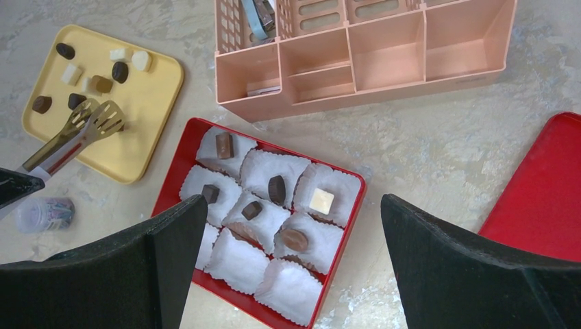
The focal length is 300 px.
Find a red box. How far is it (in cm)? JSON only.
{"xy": [171, 186], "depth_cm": 41.6}
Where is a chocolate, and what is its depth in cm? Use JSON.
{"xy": [276, 190], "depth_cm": 39.5}
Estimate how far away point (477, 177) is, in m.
0.352
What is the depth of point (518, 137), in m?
0.345
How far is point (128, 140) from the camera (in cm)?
49.6
